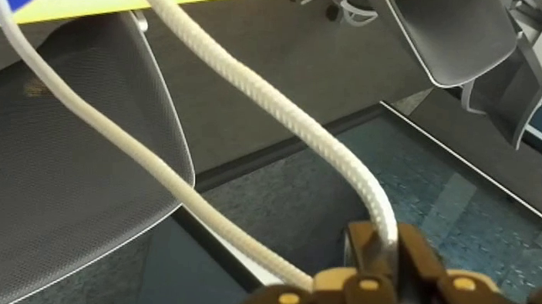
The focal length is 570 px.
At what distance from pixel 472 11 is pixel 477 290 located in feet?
4.469

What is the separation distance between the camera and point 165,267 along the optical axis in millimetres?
2980

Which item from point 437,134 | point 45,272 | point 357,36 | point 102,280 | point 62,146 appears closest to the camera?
point 45,272

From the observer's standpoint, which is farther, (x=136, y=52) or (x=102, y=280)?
(x=102, y=280)

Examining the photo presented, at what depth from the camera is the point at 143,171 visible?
0.656m

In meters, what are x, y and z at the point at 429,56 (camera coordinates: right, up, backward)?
(0.304, 0.183, -1.093)

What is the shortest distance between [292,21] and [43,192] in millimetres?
2402

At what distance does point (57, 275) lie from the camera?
1.885 feet

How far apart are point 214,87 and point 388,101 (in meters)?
2.064

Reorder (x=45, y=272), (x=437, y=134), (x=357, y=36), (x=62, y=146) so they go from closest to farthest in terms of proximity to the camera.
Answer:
1. (x=45, y=272)
2. (x=62, y=146)
3. (x=357, y=36)
4. (x=437, y=134)

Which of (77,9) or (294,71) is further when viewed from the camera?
(294,71)

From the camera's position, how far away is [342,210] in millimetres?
4764

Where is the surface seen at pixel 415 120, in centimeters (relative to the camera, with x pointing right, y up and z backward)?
(114.9, 24.8, -447.1)

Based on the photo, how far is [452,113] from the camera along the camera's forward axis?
4.523 m

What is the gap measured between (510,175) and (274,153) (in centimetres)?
184.4

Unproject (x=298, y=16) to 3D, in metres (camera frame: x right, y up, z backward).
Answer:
(0.142, 0.684, -2.899)

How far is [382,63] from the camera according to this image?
3.927 metres

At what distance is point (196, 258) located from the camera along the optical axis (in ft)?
8.875

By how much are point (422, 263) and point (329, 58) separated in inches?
130.00

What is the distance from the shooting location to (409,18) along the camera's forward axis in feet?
3.850

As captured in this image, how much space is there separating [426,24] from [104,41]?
0.762 metres

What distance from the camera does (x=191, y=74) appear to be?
2578 mm

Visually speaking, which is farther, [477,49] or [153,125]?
[477,49]
